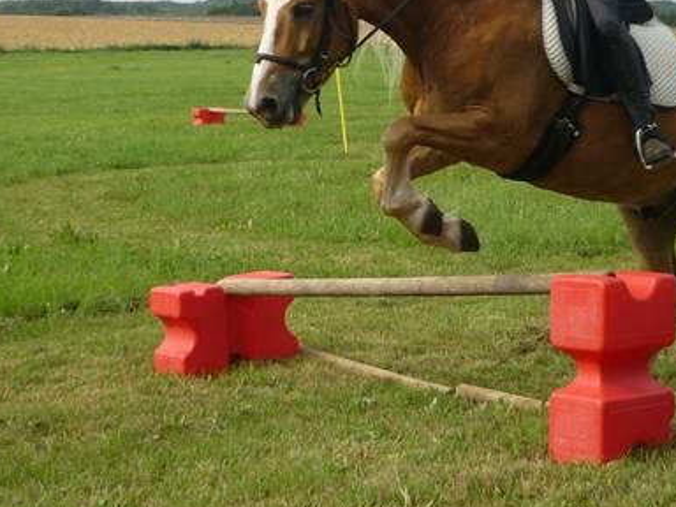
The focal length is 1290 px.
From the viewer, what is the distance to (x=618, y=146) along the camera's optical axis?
691 cm

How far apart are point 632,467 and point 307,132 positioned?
20.8 meters

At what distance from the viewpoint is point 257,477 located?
5734mm

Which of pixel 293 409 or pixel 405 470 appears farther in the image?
pixel 293 409

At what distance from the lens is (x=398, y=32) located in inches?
260

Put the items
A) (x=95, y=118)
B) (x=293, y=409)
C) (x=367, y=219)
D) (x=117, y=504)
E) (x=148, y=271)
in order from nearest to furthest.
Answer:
(x=117, y=504) → (x=293, y=409) → (x=148, y=271) → (x=367, y=219) → (x=95, y=118)

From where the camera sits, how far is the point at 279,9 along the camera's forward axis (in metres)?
6.01

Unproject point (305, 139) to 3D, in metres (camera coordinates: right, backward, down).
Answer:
(-0.61, -24.33, -2.13)

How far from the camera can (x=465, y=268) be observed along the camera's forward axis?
12059 mm

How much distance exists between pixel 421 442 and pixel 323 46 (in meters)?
1.97

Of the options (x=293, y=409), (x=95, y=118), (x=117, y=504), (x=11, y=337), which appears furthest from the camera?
(x=95, y=118)

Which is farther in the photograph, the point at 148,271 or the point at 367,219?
the point at 367,219

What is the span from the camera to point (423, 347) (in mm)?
8844

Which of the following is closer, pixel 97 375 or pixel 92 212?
pixel 97 375

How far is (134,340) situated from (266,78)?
3.60m

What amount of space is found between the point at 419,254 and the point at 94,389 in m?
5.46

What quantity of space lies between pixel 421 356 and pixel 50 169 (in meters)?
11.9

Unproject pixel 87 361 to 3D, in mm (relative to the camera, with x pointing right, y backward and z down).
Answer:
(-1626, -8496, 702)

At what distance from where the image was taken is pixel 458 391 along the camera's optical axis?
23.5ft

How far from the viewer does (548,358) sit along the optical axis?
27.6 feet

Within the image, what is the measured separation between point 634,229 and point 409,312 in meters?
2.30

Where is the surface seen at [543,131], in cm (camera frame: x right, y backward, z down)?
(105, -661, -63)

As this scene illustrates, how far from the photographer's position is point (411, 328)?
9464mm
